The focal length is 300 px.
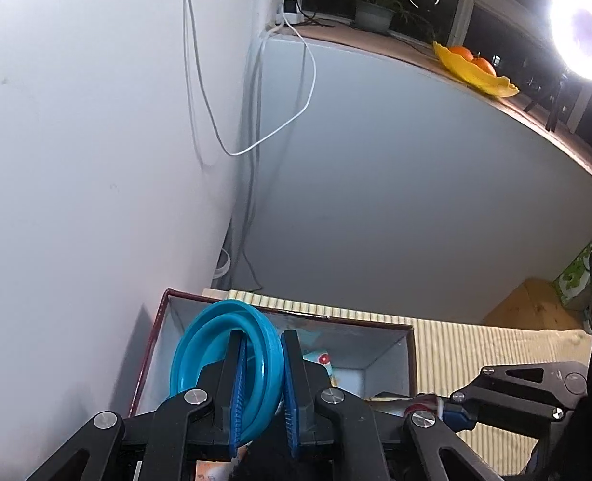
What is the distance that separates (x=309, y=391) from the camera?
0.261ft

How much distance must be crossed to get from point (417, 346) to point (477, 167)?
0.436 metres

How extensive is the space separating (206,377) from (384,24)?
1.128 meters

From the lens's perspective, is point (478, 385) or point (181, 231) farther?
point (181, 231)

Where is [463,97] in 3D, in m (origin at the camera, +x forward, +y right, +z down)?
(0.436, 0.310, -0.260)

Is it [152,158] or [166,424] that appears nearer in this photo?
[166,424]

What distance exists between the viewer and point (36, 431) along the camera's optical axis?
6.9 cm

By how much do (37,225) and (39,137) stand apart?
0.033 metres

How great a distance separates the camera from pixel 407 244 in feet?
2.339

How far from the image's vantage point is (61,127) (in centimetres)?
8.1

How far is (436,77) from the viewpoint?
1.390 feet

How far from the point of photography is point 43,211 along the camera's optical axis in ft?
0.266

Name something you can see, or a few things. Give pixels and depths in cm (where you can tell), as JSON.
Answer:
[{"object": "white wall", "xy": [52, 159], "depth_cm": 8.1}, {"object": "ring light", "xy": [585, 34]}, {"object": "blue collapsible funnel", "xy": [216, 352]}, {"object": "open red-rimmed box", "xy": [385, 352], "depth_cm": 22.2}, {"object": "yellow fruit bowl", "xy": [472, 70], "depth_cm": 43.6}]

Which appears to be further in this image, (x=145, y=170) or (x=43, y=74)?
(x=145, y=170)

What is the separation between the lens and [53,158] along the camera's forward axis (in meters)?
0.082

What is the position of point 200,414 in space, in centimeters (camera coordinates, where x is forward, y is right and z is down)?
(6.7, -2.5, 4.6)

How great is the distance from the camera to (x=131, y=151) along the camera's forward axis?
143 mm

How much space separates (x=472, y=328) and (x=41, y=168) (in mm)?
424
